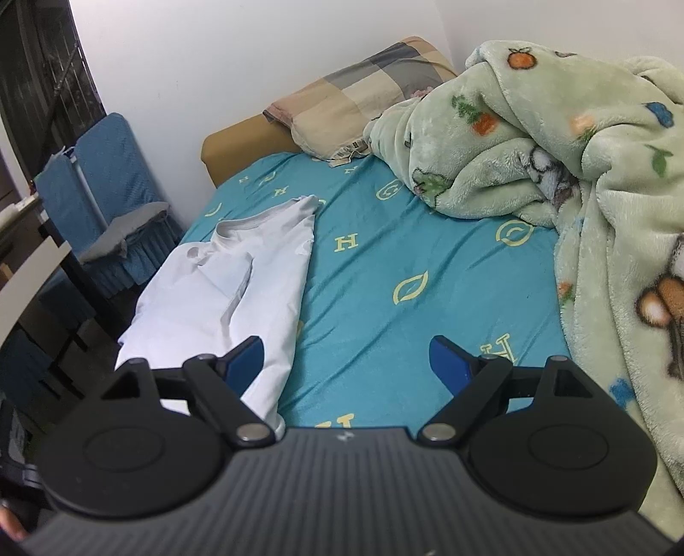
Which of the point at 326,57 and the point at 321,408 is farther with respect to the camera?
the point at 326,57

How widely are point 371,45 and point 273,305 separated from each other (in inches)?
44.10

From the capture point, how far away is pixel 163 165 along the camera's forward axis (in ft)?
4.072

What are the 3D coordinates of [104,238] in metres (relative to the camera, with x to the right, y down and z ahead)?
(-1.042, -0.115, 1.070)

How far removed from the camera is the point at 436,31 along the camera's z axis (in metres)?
1.009

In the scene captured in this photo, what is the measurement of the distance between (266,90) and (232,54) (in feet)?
0.727

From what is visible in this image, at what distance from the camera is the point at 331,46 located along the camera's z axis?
3.372ft

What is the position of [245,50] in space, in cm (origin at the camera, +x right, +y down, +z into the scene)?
(-40.2, -85.0, 100.0)

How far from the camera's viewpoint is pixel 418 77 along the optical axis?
0.937m

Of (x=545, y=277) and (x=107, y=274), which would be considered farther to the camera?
(x=107, y=274)

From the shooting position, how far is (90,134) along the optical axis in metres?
1.041

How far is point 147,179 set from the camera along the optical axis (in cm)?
122.9

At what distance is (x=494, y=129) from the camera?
1.370 feet

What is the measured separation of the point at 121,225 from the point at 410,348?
1.326 m

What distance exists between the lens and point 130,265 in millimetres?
1002

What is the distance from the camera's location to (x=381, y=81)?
0.940 metres

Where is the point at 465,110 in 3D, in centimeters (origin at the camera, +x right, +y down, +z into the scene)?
(18.2, -24.0, 42.6)

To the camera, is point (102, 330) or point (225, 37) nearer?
point (225, 37)

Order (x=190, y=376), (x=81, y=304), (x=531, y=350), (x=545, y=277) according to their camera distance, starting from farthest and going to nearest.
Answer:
1. (x=81, y=304)
2. (x=545, y=277)
3. (x=531, y=350)
4. (x=190, y=376)

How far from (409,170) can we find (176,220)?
1.265 metres

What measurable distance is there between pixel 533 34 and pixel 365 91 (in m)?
0.575

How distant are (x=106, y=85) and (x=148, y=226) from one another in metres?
0.749

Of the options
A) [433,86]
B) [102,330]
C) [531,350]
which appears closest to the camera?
[531,350]
